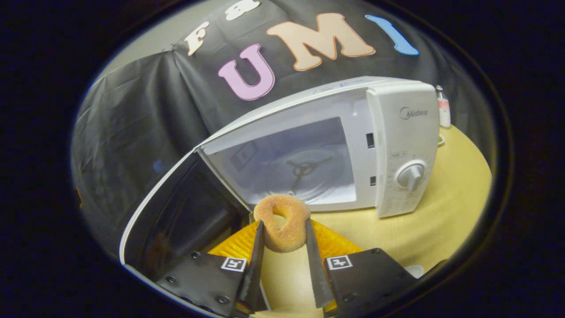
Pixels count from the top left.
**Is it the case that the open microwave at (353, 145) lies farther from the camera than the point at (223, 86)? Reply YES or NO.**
NO

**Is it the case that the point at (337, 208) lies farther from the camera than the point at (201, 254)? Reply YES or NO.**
YES

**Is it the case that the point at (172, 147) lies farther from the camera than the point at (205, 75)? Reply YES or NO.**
YES

